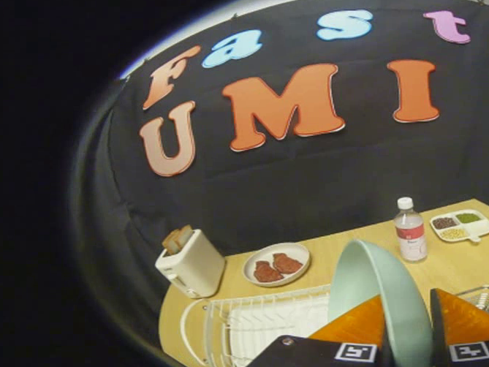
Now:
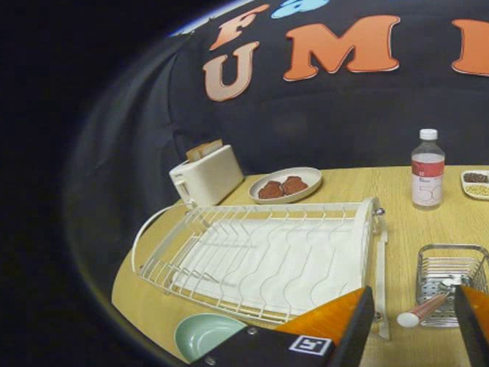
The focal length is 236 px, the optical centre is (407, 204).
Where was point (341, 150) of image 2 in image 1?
[307, 218]
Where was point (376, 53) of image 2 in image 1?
[320, 112]
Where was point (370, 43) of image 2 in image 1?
[312, 100]
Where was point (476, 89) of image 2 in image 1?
[419, 136]
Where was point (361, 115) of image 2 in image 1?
[319, 181]
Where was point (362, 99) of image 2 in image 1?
[317, 164]
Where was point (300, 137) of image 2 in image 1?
[263, 212]
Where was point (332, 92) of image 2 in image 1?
[284, 160]
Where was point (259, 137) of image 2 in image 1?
[221, 216]
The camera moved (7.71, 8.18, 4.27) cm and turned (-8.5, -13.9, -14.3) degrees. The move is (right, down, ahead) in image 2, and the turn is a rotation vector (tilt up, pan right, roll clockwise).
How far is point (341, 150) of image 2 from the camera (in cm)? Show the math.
In image 1: (307, 218)
Lens distortion: too large to triangulate
Estimated depth ≈ 71.6 cm
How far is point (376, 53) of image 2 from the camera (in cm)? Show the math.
In image 1: (320, 112)
Lens distortion: too large to triangulate
Estimated depth ≈ 52.9 cm
